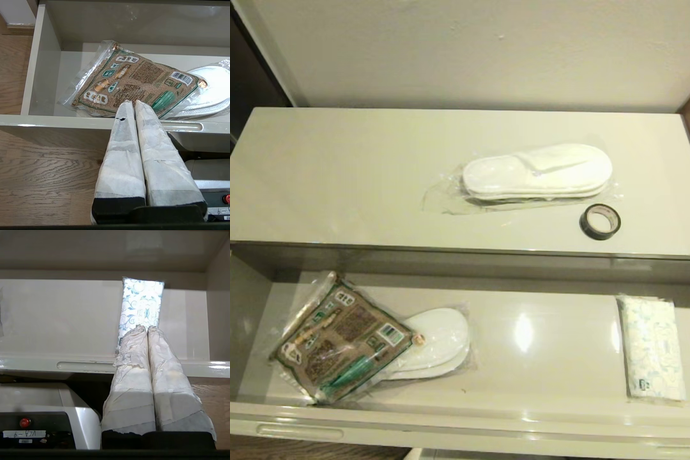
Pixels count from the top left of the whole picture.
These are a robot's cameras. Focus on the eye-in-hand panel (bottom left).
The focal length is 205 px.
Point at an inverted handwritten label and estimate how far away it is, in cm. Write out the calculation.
Position in the image: (23, 434)
Edges: (3, 434), (45, 434)
Apparent span = 45 − 3 = 42 px
Physical span ≈ 13.2 cm
Distance = focal length × physical span ÷ apparent span = 205 × 13.2 ÷ 42 = 64.4 cm
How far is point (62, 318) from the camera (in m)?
0.551
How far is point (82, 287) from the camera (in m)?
0.571
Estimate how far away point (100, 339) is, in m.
0.535
